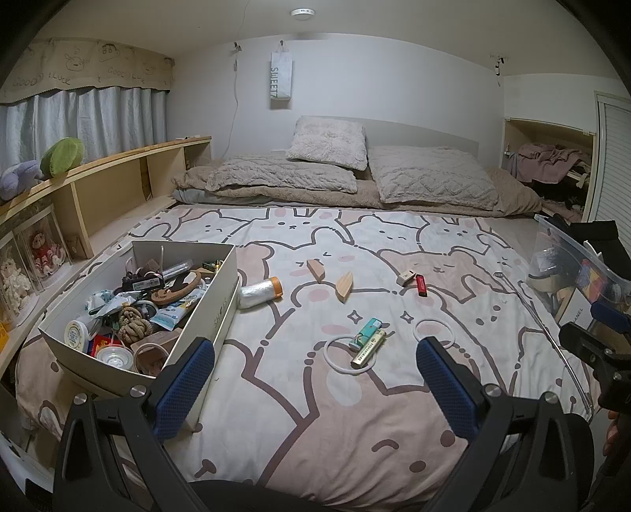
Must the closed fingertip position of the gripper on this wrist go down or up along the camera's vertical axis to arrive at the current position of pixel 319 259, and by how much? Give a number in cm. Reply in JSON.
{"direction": "up", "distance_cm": 6.1}

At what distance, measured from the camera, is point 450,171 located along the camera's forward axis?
98.3 centimetres

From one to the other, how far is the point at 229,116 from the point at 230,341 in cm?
136.2

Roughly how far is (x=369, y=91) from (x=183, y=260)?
1315mm

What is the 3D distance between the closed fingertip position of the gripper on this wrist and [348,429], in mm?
199

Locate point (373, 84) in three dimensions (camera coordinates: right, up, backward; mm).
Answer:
(344, 1058, -1044)

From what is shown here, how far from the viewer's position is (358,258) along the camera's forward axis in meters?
0.62

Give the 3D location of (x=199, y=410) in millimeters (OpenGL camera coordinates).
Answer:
(-146, -181, -248)

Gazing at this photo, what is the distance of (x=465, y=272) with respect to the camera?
55.6cm

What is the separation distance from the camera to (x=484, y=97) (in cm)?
96.9

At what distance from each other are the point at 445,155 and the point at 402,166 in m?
0.33

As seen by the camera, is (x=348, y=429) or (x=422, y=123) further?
(x=422, y=123)

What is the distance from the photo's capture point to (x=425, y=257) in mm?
630

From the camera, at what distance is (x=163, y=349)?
0.676ft

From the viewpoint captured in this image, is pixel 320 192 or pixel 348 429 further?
pixel 320 192

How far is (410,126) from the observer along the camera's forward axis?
45.97 inches

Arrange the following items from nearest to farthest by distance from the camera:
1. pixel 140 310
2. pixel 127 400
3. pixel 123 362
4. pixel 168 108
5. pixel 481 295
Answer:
pixel 127 400, pixel 123 362, pixel 140 310, pixel 481 295, pixel 168 108

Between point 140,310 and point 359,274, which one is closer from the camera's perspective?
point 140,310

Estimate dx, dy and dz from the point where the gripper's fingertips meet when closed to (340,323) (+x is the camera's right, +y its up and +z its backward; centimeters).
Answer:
(4.8, -5.9, -28.3)

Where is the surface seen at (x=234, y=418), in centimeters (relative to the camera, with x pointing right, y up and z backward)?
(-9.8, -18.7, -25.2)

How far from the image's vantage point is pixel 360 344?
35.9 cm

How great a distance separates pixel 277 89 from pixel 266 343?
1261mm

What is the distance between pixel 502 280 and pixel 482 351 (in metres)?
0.31

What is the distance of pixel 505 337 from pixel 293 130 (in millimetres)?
1375

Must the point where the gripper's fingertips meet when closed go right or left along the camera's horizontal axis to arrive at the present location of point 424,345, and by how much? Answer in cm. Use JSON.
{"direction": "right", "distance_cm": 5.1}

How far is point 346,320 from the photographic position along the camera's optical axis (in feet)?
1.39

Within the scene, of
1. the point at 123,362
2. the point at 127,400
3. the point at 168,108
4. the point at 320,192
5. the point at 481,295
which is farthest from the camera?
the point at 168,108
